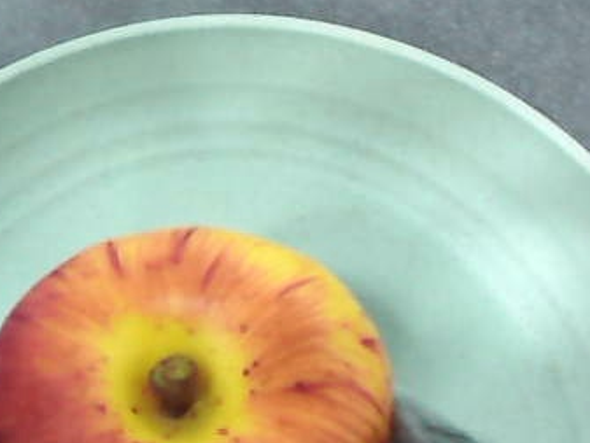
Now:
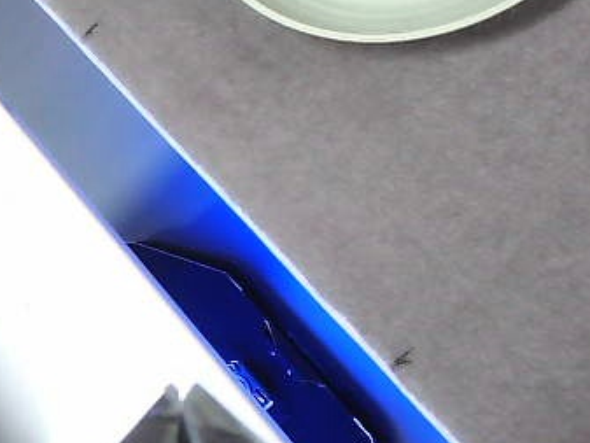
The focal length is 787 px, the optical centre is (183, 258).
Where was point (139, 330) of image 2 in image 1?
out of view
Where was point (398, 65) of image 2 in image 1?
out of view
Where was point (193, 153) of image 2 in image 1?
out of view
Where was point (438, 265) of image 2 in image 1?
out of view
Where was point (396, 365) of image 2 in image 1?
out of view
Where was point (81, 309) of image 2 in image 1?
out of view
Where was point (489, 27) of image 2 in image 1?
out of view
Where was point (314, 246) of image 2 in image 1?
out of view
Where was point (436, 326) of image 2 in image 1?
out of view
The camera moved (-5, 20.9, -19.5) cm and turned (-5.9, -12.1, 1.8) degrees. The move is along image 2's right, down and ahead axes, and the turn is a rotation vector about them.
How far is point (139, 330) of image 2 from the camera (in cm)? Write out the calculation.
Same point in image 1: out of view, so can't triangulate
Depth: about 35.9 cm
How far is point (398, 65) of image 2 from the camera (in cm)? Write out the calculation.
Same point in image 1: out of view, so can't triangulate
Depth: about 34.9 cm
